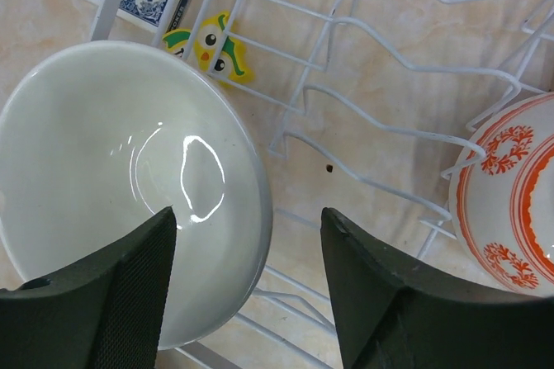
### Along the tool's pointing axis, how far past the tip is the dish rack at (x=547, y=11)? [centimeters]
12.5 centimeters

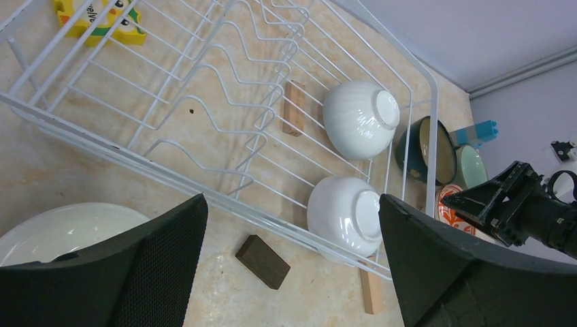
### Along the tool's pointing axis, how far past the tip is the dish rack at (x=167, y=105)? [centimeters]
16.5 centimeters

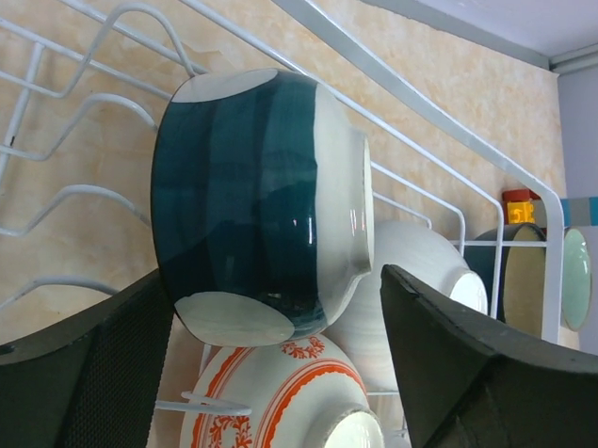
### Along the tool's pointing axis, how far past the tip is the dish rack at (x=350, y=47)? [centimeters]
7.3 centimeters

